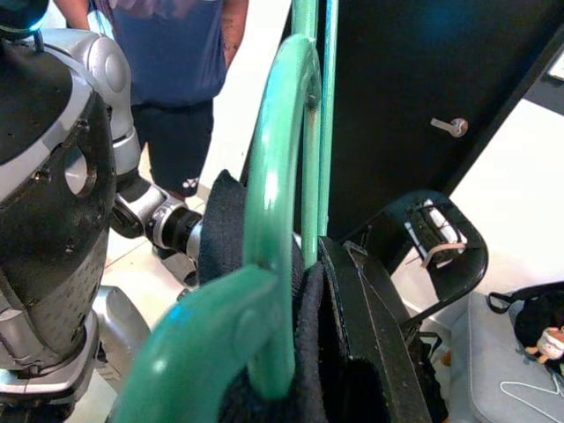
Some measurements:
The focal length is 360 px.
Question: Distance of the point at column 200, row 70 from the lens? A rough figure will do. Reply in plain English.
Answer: That's 98 cm.

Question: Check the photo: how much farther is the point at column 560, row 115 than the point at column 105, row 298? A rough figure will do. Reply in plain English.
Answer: It's 56 cm deeper.

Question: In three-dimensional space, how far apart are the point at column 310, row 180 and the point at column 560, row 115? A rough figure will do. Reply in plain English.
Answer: That's roughly 129 cm.

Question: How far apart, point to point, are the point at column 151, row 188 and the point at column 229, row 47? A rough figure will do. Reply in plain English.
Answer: Somewhere around 70 cm.

